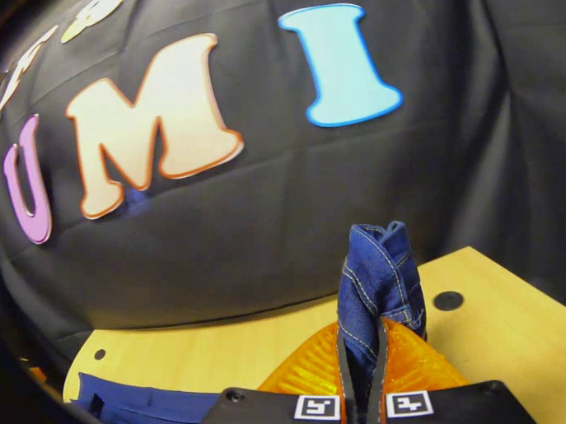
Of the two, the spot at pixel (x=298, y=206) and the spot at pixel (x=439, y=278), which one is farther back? the spot at pixel (x=298, y=206)
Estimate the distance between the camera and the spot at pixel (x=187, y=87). around 416 mm
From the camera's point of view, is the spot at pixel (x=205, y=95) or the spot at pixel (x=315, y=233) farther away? the spot at pixel (x=315, y=233)
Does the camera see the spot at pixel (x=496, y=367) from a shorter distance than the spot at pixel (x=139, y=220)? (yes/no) yes
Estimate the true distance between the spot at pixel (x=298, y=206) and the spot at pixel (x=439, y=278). around 296 mm
